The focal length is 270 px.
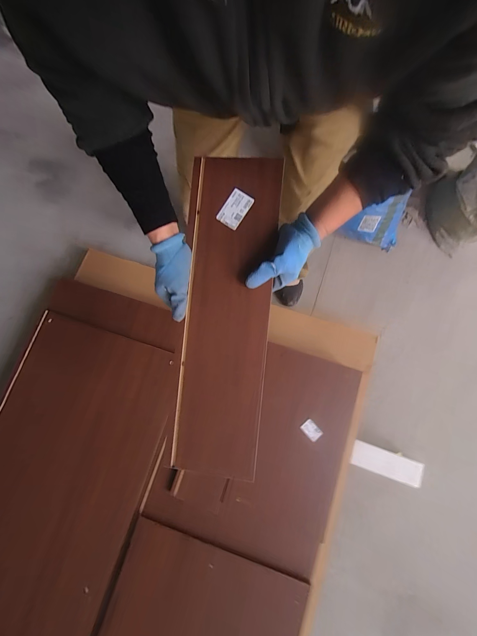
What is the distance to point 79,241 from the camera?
3.979 feet

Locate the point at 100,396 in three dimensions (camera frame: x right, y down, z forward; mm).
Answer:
(-464, 263, 904)

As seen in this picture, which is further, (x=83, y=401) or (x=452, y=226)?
(x=452, y=226)

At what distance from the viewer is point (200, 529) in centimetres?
87.9

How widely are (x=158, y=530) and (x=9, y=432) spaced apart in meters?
0.702

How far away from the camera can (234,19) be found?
0.666 feet

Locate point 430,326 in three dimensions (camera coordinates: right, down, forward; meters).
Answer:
(0.813, 0.038, 1.143)

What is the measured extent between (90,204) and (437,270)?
160.8 cm

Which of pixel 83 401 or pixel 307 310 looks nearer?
pixel 83 401

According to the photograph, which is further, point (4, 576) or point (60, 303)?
point (60, 303)

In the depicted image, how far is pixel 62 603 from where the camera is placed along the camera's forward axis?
78.0 cm

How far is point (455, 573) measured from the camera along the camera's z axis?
106.0 centimetres

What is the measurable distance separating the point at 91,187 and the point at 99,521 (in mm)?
1373

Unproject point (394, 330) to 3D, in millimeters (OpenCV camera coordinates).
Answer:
(649, 51, 1119)

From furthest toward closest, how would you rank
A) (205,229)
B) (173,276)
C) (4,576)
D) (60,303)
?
(60,303) > (4,576) > (205,229) > (173,276)

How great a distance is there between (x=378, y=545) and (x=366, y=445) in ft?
1.503

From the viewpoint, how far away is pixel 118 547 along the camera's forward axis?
85.0cm

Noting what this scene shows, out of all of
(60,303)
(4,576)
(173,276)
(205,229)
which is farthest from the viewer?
(60,303)

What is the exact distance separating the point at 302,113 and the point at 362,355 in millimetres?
883

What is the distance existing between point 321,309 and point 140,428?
81.2 cm

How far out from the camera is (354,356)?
1004 millimetres

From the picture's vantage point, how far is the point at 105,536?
83.9cm

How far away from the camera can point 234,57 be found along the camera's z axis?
23.1cm
